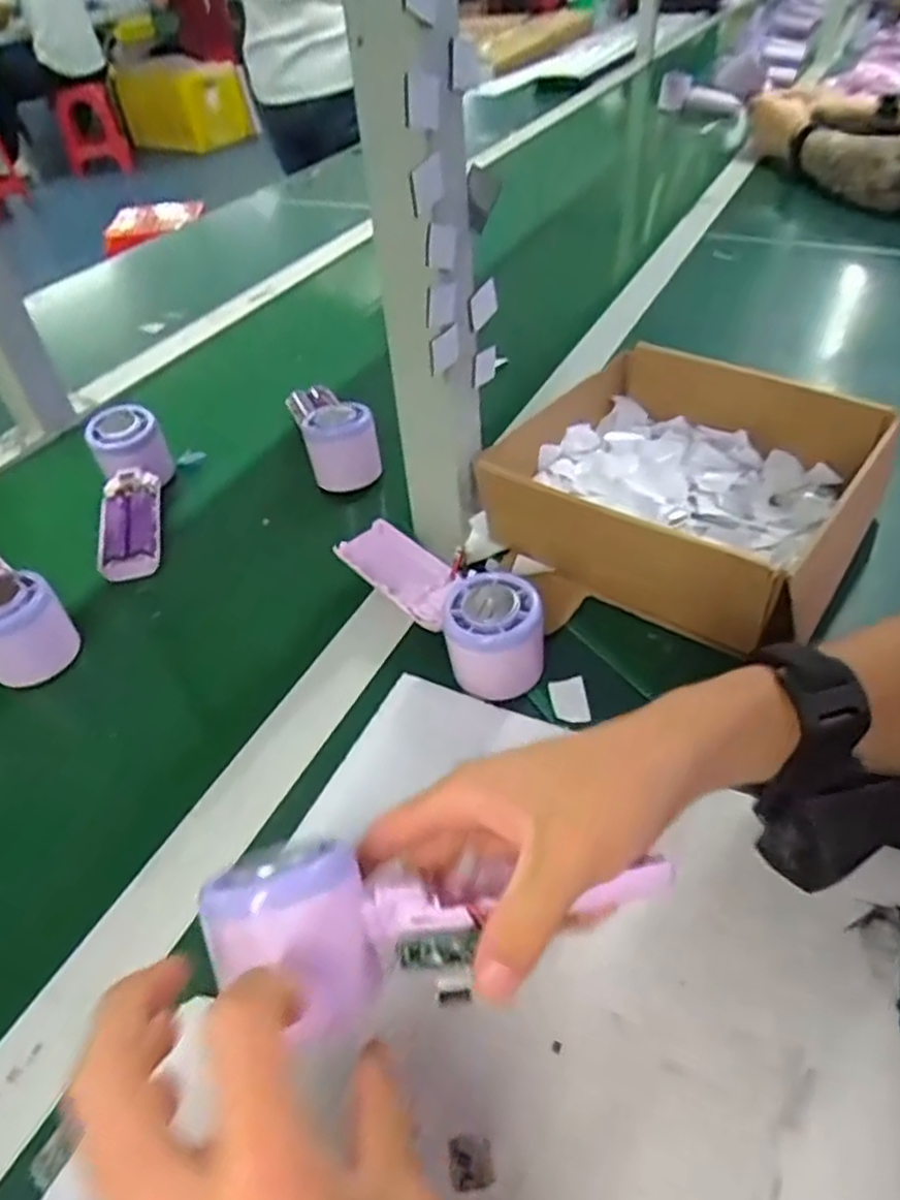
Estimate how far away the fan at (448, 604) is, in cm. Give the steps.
Edges: (377, 520), (534, 686)
Actual size ≈ 14.3 cm
Size in pixels = √((534 - 377)² + (686 - 520)²) = 228 px
Focal length ≈ 740 px
Depth = focal length · actual size / size in pixels = 740 · 14.3 / 228 = 46.4 cm
